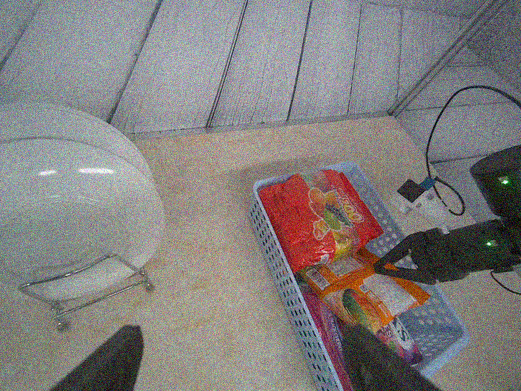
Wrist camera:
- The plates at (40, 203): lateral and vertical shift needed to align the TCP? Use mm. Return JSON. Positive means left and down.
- {"left_mm": 171, "down_mm": -5}
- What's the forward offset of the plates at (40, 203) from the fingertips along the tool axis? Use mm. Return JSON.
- {"answer_mm": 109}
